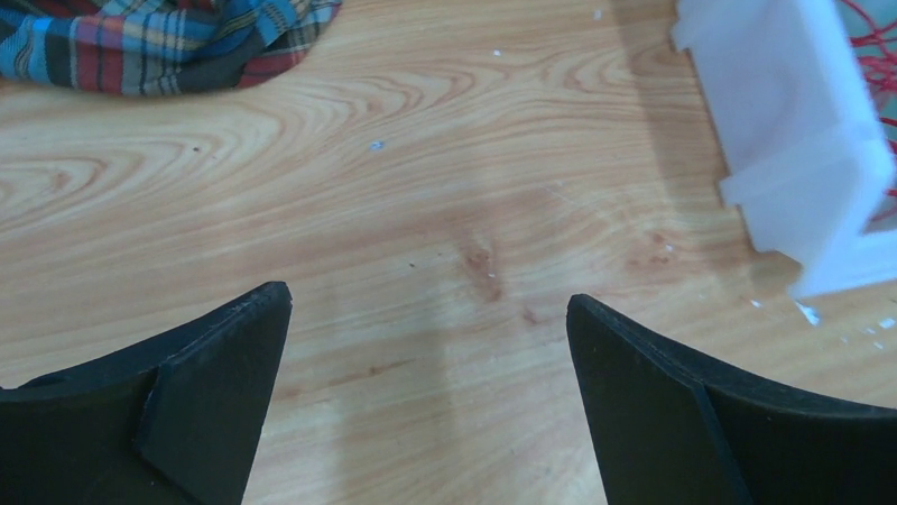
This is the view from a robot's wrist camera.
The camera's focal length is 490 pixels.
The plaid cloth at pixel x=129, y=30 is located 0.181 meters from the end effector's fingertips.
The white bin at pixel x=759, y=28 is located 0.201 meters from the end effector's fingertips.
